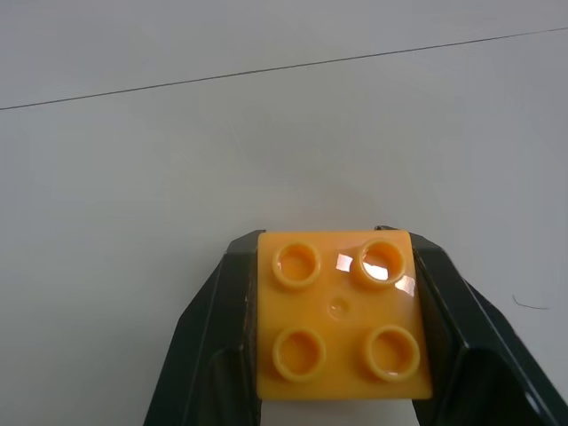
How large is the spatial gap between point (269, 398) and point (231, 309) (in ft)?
0.07

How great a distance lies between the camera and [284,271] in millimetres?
72

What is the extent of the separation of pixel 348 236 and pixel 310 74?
0.08 metres

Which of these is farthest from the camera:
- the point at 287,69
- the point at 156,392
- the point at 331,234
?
the point at 287,69

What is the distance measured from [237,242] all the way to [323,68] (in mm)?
85

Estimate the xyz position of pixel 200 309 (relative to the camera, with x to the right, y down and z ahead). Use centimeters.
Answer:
(-1.5, 1.7, 6.3)

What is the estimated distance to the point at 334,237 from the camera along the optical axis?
7.5cm

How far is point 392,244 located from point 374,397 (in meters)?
0.03

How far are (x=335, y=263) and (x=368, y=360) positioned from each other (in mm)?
19

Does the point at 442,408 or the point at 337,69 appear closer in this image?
the point at 442,408

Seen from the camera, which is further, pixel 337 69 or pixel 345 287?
pixel 337 69

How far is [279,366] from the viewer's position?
64 millimetres

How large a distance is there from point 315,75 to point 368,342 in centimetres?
10.3

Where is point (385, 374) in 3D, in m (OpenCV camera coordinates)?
(0.018, 0.029, 0.062)

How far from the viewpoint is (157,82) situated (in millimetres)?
129

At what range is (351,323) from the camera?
6.8 cm

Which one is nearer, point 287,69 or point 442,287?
point 442,287

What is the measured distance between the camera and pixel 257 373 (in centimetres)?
6.7

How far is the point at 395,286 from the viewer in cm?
7.0

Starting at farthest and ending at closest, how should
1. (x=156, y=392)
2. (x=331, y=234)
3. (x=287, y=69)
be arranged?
(x=287, y=69)
(x=331, y=234)
(x=156, y=392)

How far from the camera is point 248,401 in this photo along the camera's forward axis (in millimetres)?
63

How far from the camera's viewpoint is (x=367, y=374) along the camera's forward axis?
0.213 feet

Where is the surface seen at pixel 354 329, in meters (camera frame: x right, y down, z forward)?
(0.014, 0.022, 0.068)
